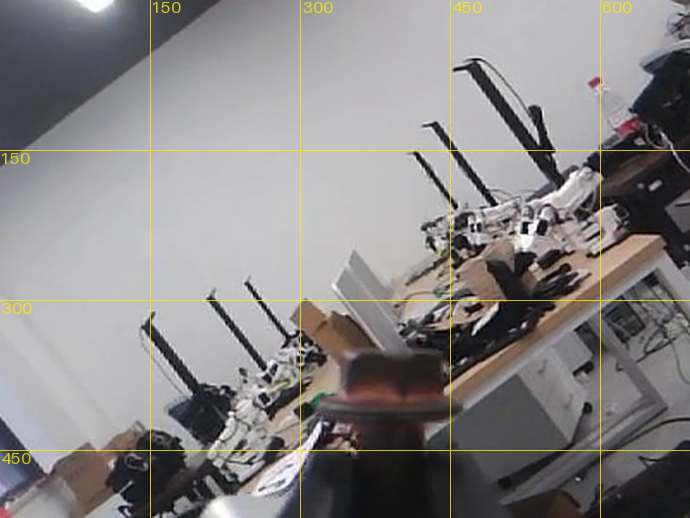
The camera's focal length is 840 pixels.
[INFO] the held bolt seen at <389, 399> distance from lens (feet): 0.4
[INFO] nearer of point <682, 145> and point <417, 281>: point <682, 145>
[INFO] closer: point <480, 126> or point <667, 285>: point <667, 285>
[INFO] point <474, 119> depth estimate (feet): 15.2
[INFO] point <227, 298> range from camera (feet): 16.3
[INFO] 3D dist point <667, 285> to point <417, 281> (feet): 8.2
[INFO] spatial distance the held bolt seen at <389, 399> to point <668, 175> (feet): 6.3
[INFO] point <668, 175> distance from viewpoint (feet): 6.2
